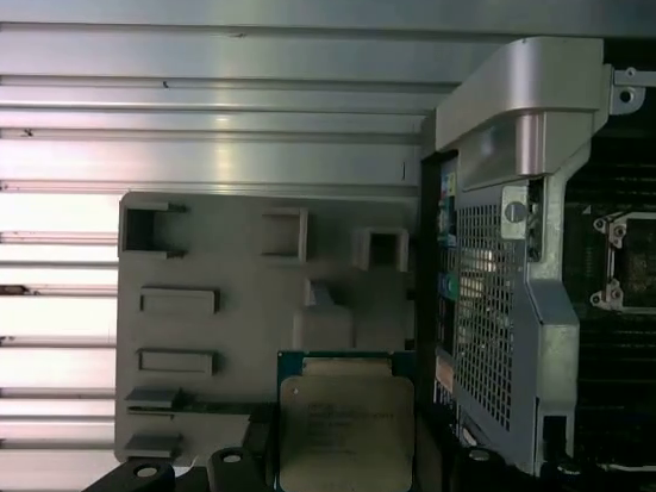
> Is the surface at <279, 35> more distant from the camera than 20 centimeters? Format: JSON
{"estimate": true}
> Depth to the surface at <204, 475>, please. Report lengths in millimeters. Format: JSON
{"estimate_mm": 108}
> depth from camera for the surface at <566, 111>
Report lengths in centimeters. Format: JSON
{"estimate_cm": 20}
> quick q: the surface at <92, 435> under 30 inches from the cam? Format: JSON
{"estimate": true}
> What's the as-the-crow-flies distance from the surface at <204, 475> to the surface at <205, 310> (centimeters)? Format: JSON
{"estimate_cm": 24}
